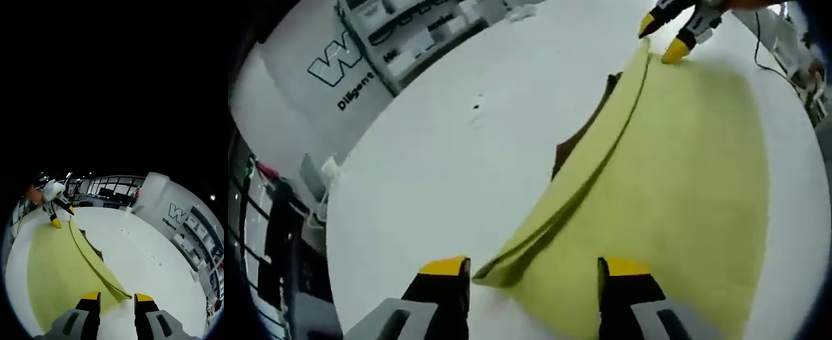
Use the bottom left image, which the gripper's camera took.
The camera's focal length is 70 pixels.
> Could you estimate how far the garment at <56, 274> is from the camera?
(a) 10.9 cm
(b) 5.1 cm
a
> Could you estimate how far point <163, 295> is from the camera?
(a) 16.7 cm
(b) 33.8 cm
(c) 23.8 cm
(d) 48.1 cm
a
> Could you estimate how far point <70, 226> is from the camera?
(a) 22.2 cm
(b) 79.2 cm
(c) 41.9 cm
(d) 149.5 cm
a
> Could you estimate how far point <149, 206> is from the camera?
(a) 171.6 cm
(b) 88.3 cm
a
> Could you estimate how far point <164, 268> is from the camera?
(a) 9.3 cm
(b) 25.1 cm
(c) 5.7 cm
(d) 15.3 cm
b
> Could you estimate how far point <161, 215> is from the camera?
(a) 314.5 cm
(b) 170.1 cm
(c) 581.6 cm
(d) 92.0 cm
b
